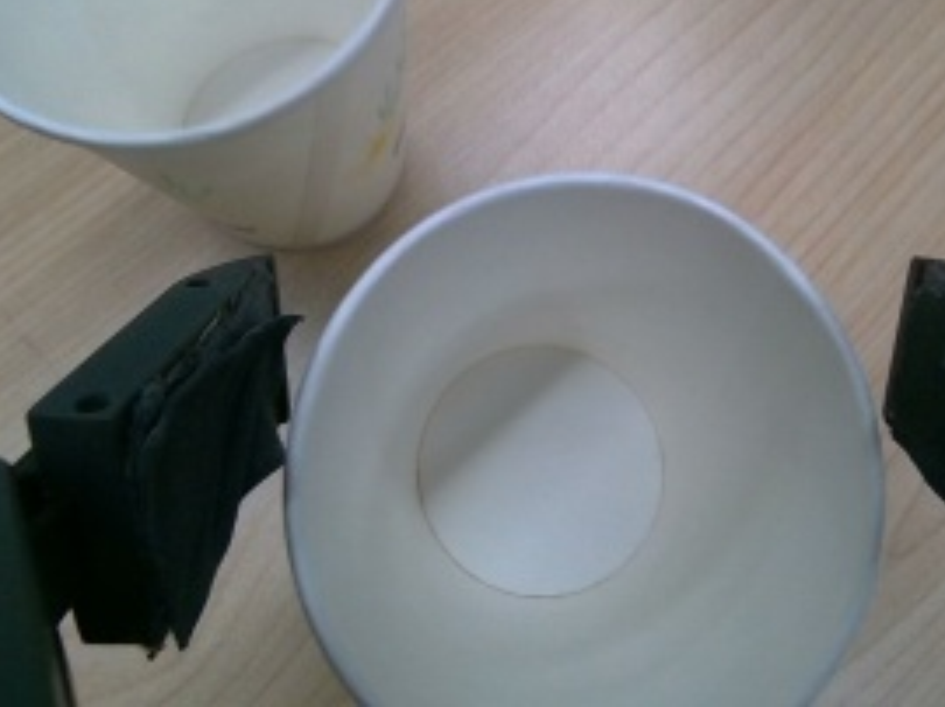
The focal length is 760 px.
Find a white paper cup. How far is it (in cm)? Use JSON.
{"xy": [586, 467], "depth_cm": 14.0}
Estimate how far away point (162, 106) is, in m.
0.172
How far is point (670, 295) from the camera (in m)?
0.116
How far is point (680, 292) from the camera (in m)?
0.114
